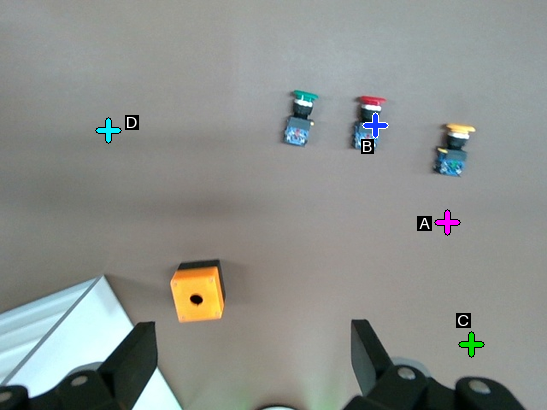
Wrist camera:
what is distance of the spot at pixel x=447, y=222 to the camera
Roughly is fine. 56 cm
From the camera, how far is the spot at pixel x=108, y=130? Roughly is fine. 51 cm
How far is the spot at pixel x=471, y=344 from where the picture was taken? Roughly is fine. 64 cm
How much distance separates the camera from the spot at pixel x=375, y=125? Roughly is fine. 49 cm
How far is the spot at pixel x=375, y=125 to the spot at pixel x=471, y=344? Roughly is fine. 48 cm
